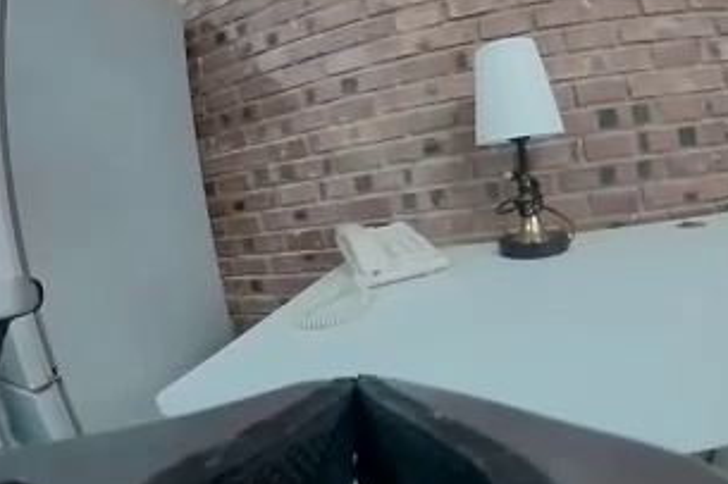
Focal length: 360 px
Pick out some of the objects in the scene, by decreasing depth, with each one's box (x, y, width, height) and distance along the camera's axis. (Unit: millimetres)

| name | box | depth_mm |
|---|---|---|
| white corded telephone | [301, 222, 148, 109] | 621 |
| white table lamp | [475, 36, 98, 224] | 554 |

